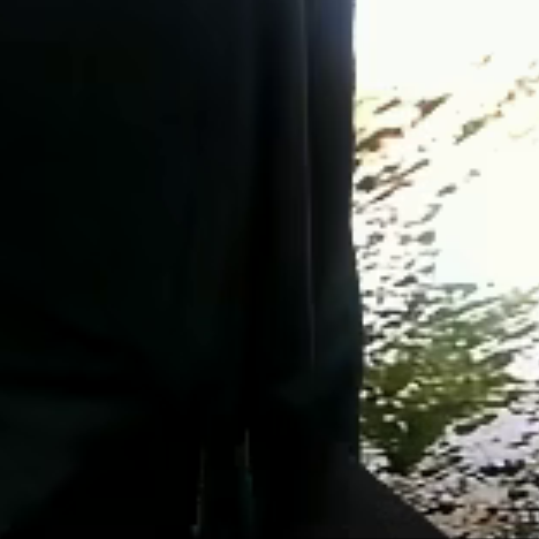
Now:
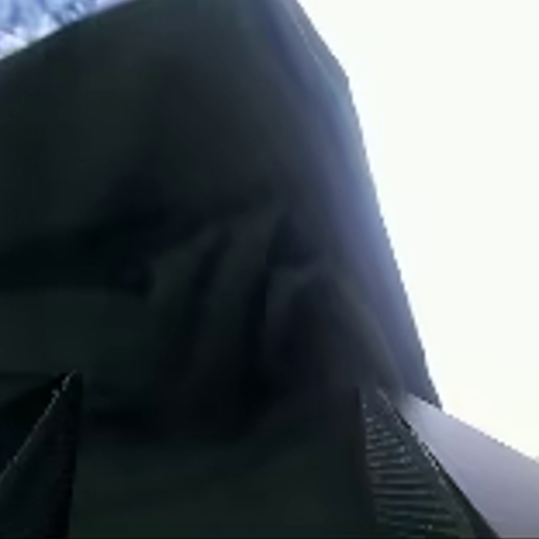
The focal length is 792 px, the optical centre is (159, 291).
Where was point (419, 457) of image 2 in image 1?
on the gripper
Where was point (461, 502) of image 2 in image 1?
on the gripper
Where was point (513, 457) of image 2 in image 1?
on the gripper
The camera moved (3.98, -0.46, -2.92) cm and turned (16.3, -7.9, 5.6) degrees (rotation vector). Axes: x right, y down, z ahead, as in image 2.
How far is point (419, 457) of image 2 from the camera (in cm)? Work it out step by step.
Match in image 1: it moves with the camera, so can't triangulate
Depth by eye ≈ 14.8 cm
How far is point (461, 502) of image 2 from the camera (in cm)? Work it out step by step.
Match in image 1: it moves with the camera, so can't triangulate
Depth by eye ≈ 13.1 cm
